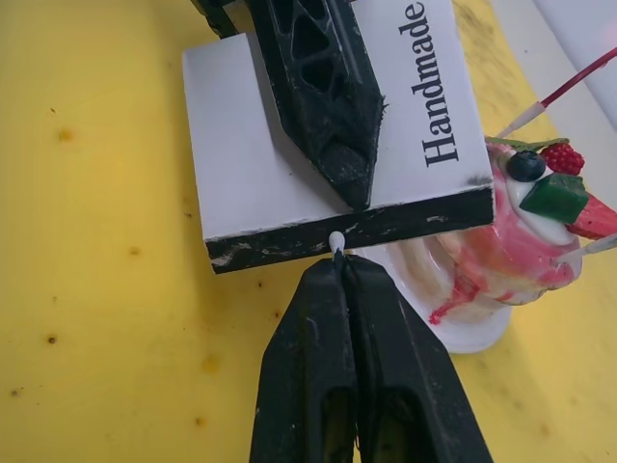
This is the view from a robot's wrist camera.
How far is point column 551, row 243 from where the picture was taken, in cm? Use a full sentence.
From where the picture was taken, point column 551, row 243 is about 15.4 cm away.
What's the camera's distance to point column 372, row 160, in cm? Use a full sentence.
The distance from the camera to point column 372, row 160 comes out to 9.4 cm.
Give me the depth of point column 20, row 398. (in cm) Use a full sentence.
Seen from the camera, point column 20, row 398 lies at a depth of 11.3 cm.
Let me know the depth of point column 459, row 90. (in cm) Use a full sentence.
Point column 459, row 90 is at a depth of 9.7 cm.
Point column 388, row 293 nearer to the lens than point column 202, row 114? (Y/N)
Y
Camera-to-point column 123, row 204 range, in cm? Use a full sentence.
The distance between the lens and point column 123, row 204 is 15.2 cm.
